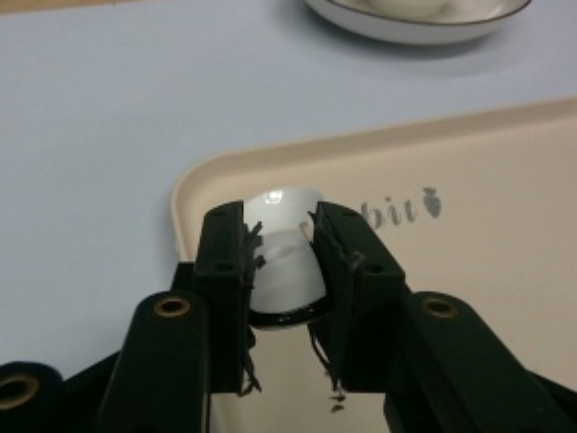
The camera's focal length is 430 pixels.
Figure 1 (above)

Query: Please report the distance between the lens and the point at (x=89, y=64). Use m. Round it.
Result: 0.29
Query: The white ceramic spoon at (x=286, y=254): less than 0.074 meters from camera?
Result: no
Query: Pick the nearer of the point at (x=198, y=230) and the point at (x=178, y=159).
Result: point at (x=198, y=230)
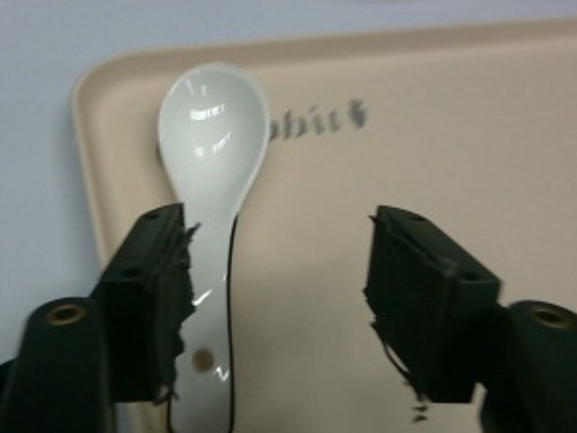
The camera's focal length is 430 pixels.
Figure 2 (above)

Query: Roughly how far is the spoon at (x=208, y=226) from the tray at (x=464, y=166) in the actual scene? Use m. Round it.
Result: 0.12
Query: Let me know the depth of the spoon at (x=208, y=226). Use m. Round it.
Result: 0.15
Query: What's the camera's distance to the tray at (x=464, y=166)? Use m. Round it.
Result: 0.20
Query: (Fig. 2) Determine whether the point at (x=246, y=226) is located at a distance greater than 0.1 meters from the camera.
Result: yes
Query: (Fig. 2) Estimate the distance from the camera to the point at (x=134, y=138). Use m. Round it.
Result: 0.17
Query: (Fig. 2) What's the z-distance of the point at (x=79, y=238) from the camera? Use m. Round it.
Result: 0.14
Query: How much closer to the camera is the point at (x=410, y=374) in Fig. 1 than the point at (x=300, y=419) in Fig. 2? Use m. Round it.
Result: 0.05
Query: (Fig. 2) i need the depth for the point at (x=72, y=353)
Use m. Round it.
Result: 0.06
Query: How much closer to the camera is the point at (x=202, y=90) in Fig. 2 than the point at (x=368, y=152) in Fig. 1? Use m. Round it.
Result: 0.06
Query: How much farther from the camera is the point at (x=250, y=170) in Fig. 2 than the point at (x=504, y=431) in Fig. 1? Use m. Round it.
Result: 0.12
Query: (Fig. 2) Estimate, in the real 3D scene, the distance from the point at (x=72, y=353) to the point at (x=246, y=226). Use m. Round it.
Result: 0.10
